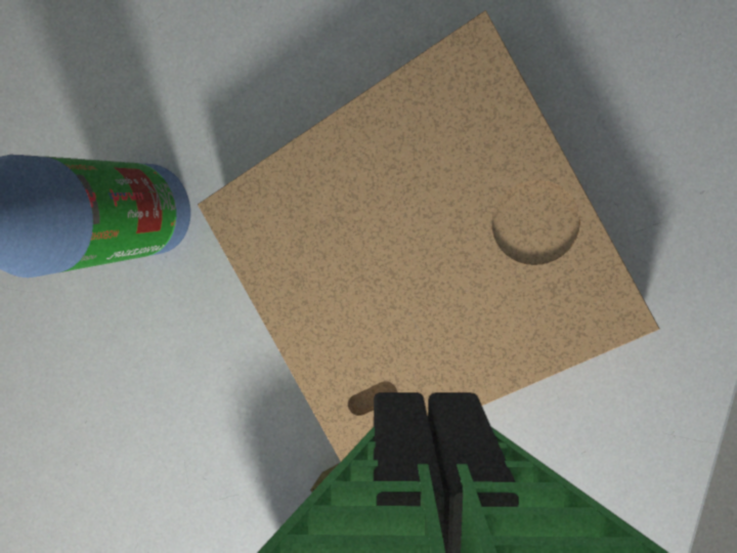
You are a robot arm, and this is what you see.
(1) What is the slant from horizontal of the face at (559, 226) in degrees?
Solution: 0
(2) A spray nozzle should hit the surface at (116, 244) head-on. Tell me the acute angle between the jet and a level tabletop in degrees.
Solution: 0
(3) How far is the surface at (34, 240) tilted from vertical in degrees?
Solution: 29
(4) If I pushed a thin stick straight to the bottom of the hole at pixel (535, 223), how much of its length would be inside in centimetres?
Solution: 0.3
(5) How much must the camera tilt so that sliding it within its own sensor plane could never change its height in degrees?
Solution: 17
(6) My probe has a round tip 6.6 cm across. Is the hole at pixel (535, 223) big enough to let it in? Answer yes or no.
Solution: No
